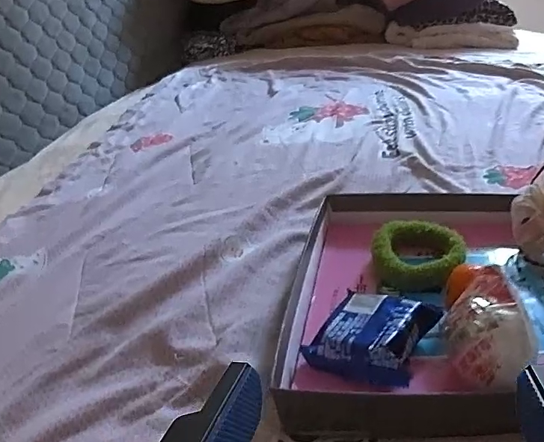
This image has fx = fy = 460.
From the bed located at (117, 277), how far is point (456, 232)? Tell me briefly.
distance from the bed located at (117, 277) to point (456, 232) is roughly 296 millimeters
From the camera, how far is the bed located at (117, 277)? Tell me briefly.
The bed located at (117, 277) is at a depth of 383 millimeters.
Tell me whether the blue snack packet located at (375, 340) is closer to the camera than point (450, 422).
no
What distance separates the shallow cardboard tray located at (476, 415) from the camera? Tell me briefly.
The shallow cardboard tray located at (476, 415) sits 200 millimeters from the camera.
Is point (147, 432) nearer to the camera than point (298, 40), or the other way round? Tell me briefly.
Between point (147, 432) and point (298, 40), the nearer to the camera turns out to be point (147, 432).
What's the distance from my viewpoint to point (185, 372)? Tell me briefly.
Point (185, 372) is at a depth of 285 millimeters.
